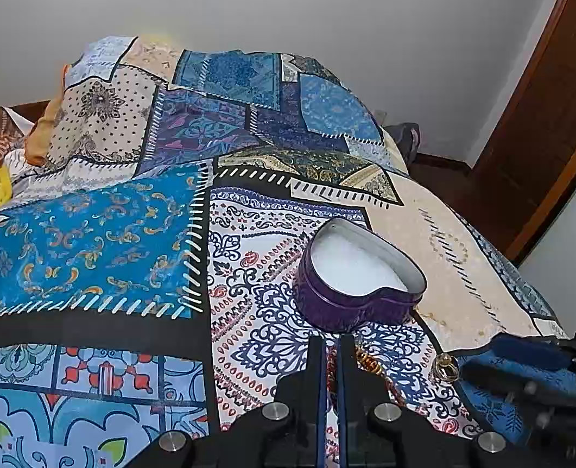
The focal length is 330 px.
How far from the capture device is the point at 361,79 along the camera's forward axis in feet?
5.230

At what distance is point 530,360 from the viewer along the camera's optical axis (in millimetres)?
168

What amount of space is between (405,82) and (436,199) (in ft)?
4.888

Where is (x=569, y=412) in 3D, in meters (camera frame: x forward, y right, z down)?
(0.095, 0.126, 0.080)

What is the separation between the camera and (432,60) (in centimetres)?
156.2

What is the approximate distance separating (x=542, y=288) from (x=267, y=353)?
1.306 metres

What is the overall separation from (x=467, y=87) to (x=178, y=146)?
1922 mm

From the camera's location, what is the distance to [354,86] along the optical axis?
63.65 inches

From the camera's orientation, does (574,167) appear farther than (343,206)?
Yes

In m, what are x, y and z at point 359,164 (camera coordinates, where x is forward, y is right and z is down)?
(0.448, 0.096, -0.098)

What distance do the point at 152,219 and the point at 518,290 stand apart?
0.417 meters

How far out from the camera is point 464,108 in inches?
72.22

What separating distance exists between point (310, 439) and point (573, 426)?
12.6 centimetres

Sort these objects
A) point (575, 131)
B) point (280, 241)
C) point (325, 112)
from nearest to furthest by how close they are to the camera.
point (280, 241) < point (325, 112) < point (575, 131)

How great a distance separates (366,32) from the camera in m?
1.402

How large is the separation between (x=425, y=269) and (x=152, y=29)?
4.775 ft

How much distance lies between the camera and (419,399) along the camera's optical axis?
7.46 inches

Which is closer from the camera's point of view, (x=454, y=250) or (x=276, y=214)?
(x=276, y=214)

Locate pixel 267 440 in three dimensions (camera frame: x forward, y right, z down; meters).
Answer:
(0.069, -0.006, 0.049)

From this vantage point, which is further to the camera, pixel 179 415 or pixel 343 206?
pixel 343 206

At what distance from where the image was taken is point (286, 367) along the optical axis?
20.0 centimetres

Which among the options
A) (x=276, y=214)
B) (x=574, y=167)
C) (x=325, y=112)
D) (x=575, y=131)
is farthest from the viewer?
(x=575, y=131)

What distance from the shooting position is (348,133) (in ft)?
2.415
